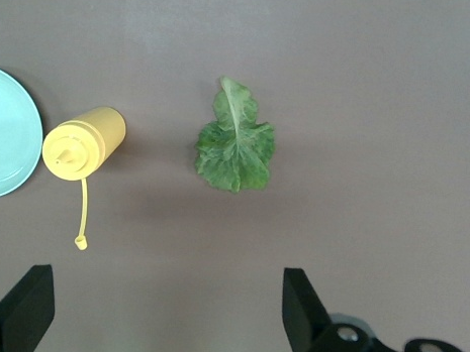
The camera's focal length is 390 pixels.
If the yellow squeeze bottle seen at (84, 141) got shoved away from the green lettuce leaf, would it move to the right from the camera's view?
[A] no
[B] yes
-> [A] no
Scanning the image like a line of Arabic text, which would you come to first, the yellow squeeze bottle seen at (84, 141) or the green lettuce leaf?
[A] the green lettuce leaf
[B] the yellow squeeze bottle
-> [A] the green lettuce leaf
